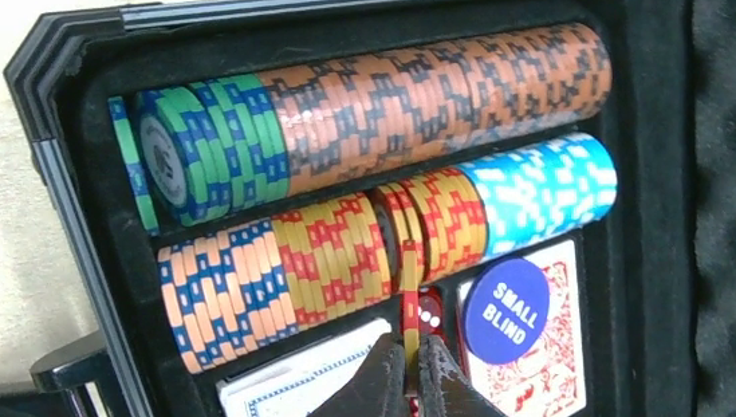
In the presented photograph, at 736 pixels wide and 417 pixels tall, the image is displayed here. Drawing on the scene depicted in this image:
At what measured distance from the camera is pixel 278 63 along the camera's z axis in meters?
0.181

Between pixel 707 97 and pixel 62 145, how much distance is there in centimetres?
23.1

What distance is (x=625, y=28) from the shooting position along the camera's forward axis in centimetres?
22.3

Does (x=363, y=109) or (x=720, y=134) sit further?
(x=720, y=134)

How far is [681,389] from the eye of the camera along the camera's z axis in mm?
269

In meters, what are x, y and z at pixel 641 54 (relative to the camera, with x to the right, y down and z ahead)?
(0.108, -0.061, 0.225)

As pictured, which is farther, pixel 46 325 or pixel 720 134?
pixel 720 134

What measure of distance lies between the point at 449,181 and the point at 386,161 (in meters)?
0.029

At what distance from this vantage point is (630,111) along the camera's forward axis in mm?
233

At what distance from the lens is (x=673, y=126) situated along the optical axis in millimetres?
235

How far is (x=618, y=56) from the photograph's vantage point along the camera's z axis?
0.756ft

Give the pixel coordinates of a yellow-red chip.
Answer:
[410,270]

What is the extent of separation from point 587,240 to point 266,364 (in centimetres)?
15.5

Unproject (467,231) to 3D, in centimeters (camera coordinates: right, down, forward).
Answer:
(3.6, 0.8, 20.6)

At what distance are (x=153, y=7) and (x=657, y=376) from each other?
0.256m

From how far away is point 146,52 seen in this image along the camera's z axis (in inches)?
6.27

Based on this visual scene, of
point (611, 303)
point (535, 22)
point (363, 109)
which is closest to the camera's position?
point (363, 109)

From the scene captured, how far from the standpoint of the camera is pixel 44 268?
0.623ft
